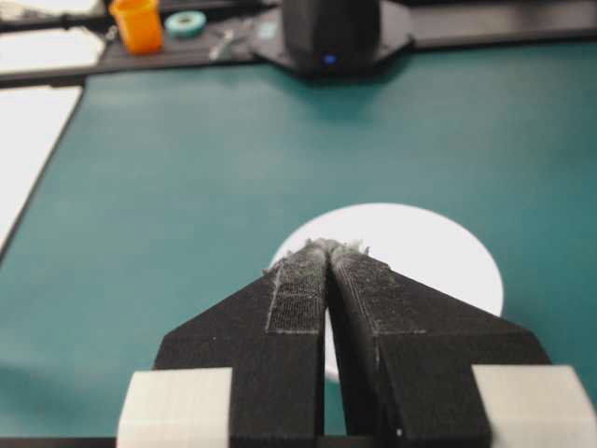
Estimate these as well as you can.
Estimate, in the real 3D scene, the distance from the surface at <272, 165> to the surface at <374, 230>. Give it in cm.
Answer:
17.0 cm.
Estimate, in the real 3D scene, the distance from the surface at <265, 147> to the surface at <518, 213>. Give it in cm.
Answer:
24.3 cm.
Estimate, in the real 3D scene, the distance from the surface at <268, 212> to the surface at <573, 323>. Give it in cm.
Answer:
25.5 cm.
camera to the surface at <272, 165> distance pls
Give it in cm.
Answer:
57.4 cm.
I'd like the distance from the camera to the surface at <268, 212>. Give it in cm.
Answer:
52.7 cm.
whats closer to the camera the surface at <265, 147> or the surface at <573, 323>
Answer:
The surface at <573, 323>.
